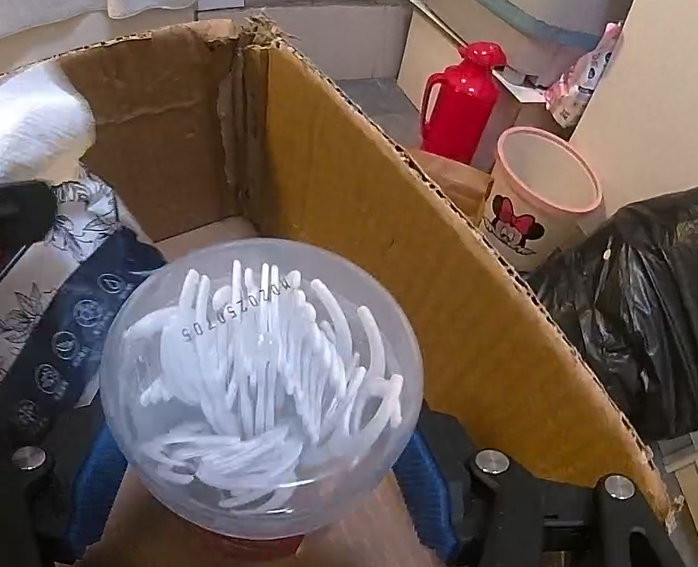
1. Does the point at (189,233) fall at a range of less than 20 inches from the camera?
yep
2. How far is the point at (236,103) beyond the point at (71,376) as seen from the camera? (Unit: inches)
4.0
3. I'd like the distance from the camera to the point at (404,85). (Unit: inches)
49.8
